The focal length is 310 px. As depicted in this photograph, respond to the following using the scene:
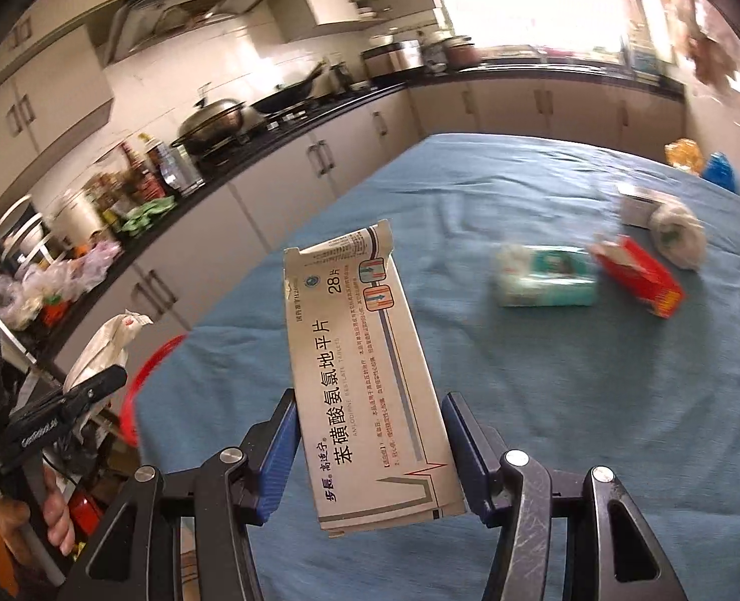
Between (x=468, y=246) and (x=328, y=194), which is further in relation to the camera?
(x=328, y=194)

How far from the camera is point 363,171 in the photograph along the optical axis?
4.329 feet

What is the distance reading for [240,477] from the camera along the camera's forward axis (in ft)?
0.22

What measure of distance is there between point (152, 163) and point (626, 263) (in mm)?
1240

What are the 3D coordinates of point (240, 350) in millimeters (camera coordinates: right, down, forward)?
(-124, 47, 273)

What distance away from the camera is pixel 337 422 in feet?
0.32

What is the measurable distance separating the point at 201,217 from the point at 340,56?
166.4cm

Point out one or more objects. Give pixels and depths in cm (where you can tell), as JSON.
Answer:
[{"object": "red carton", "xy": [643, 280]}, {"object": "white wad", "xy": [678, 230]}, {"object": "teal tissue pack", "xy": [547, 276], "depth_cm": 20.4}, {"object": "blue-covered table", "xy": [578, 395], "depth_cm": 15.1}, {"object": "flattened white medicine box", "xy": [366, 372], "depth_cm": 10.6}, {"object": "small grey box", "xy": [632, 206]}]

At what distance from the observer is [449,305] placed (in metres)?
0.24

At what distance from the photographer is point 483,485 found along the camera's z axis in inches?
2.59

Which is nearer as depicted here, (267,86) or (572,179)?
(572,179)

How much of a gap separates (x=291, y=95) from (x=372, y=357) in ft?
4.69

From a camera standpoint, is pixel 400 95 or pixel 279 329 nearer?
pixel 279 329

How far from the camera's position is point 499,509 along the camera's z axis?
0.06m

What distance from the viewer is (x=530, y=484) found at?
5.9 cm

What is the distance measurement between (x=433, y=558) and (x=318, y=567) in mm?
65

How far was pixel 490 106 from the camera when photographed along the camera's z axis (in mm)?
1223

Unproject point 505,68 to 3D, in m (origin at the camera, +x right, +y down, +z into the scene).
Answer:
(0.644, -1.123, 1.053)
